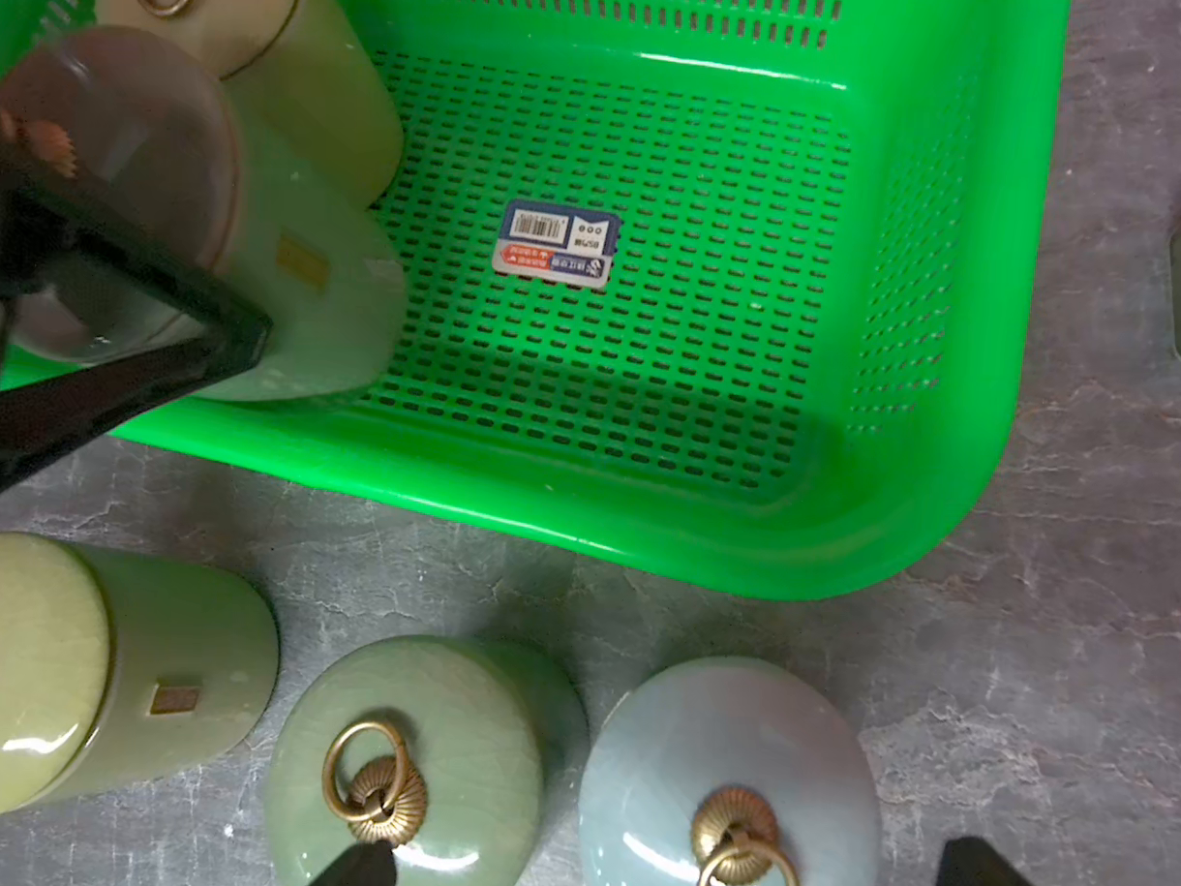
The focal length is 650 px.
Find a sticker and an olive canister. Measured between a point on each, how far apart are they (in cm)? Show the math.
Sticker: at (560, 242), depth ≈ 30.3 cm
Olive canister: at (430, 743), depth ≈ 17.8 cm
Offset in the image plane ≈ 17.7 cm
Depth offset = 30.3 − 17.8 = 12.5 cm
Distance = √(offset in the image plane² + depth offset²) = √(17.7² + 12.5²) = 21.7 cm
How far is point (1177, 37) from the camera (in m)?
0.298
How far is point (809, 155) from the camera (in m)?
0.300
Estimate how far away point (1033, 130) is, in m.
0.189
